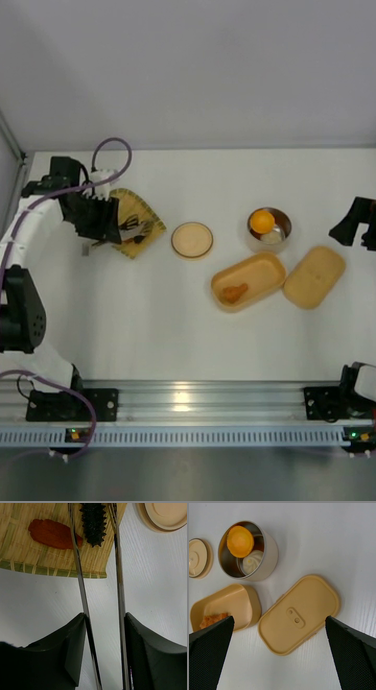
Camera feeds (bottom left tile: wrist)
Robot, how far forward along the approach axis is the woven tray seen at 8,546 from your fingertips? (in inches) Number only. 3.4
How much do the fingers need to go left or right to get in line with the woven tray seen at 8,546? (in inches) left 4.8
